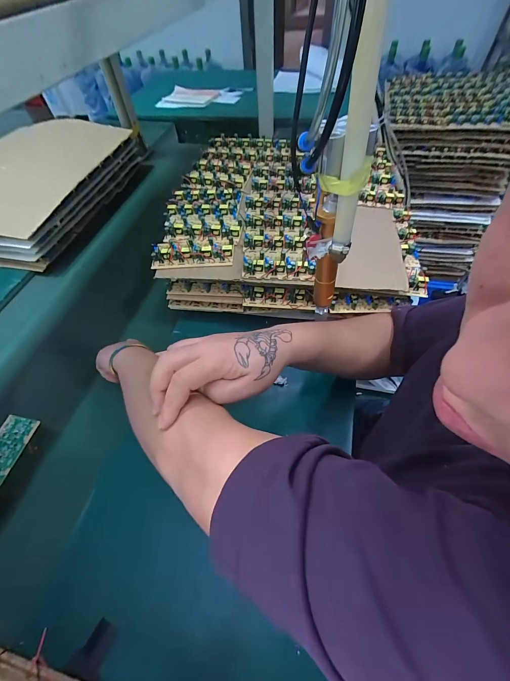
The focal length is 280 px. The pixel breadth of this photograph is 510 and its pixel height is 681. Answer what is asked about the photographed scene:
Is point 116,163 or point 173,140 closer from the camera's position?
point 116,163

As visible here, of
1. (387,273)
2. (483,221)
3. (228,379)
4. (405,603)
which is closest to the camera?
(405,603)

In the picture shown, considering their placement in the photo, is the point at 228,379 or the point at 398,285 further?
the point at 398,285

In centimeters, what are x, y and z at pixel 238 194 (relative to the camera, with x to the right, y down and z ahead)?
(-3.3, -29.4, 56.8)

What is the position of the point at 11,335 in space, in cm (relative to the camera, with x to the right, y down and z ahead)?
(-46.5, -0.9, 54.0)

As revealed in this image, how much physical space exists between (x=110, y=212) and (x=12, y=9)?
66.5cm

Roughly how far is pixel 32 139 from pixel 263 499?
1026mm

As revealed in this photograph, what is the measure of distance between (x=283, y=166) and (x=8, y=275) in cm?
67.2

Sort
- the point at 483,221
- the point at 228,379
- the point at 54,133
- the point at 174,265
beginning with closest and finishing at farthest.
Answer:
the point at 228,379 → the point at 174,265 → the point at 54,133 → the point at 483,221

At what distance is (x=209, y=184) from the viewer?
60.3 cm

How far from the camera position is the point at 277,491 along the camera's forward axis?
162mm

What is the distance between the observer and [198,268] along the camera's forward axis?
0.468m

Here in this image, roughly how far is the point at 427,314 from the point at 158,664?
0.506 metres

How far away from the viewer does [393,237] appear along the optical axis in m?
0.592

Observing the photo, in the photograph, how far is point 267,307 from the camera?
1.585ft

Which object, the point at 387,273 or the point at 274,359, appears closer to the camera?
the point at 274,359

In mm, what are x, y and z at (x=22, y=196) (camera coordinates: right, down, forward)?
(-644, -398, 780)

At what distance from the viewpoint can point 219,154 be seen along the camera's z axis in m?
0.653

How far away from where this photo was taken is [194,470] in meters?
0.214

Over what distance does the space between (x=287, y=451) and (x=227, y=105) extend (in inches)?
57.81

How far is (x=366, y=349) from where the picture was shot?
0.370m

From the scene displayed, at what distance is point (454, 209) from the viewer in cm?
99.3

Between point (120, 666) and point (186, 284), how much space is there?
0.488 m
